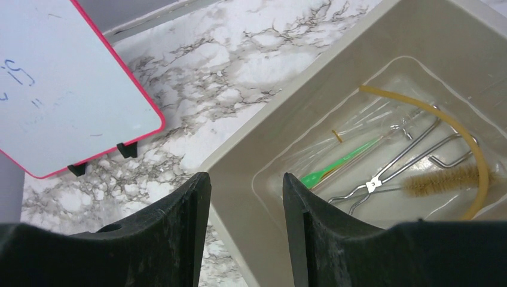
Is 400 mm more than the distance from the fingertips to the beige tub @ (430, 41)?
Yes.
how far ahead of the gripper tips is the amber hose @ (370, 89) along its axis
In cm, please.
Approximately 17.5 cm.
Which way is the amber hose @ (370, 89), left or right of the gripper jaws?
Right.
